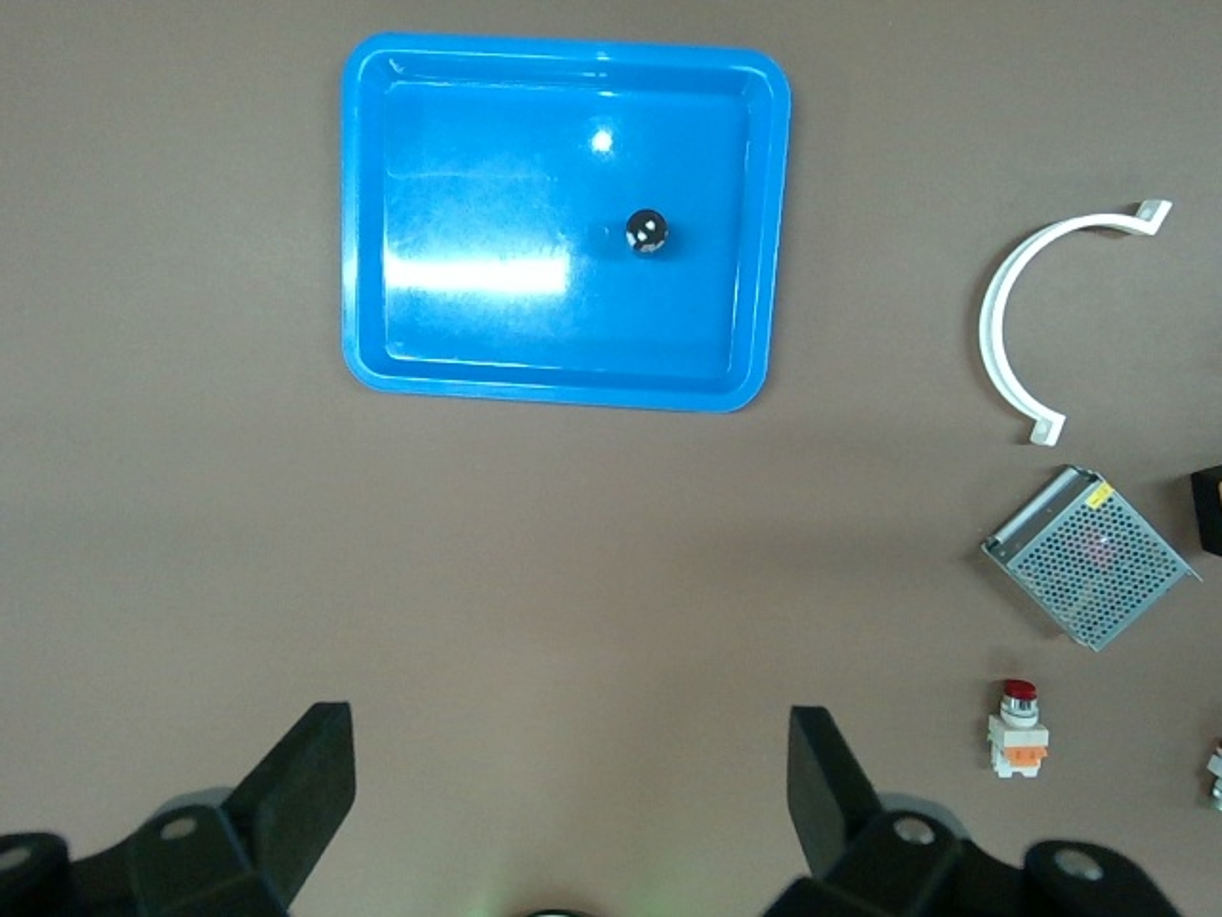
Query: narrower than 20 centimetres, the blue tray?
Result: nope
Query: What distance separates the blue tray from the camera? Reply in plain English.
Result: 57.6 centimetres or so.
